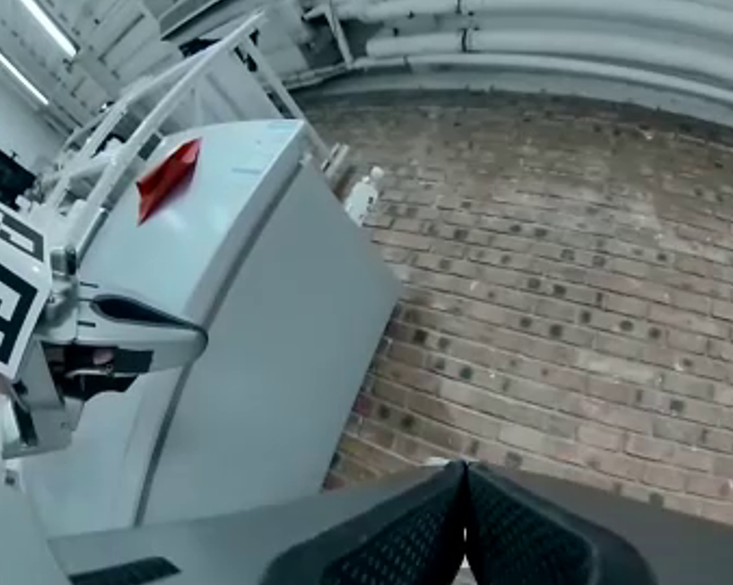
The camera is separated from the spot at pixel 220,224 by 0.456m.
The straight-line distance between the spot at pixel 272,146 and the spot at pixel 358,475 is 0.786m.
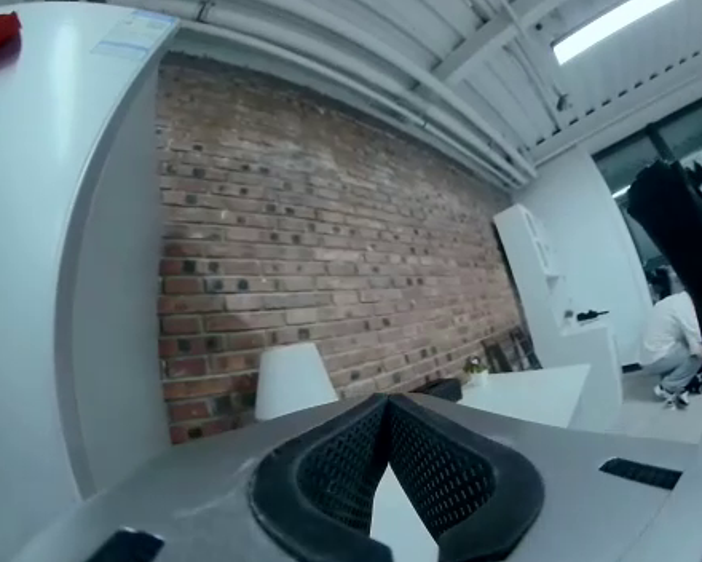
The camera is separated from the spot at pixel 468,283 by 1.406m.
The straight-line distance between the spot at pixel 496,123 and the spot at pixel 313,174 is 2.074m.
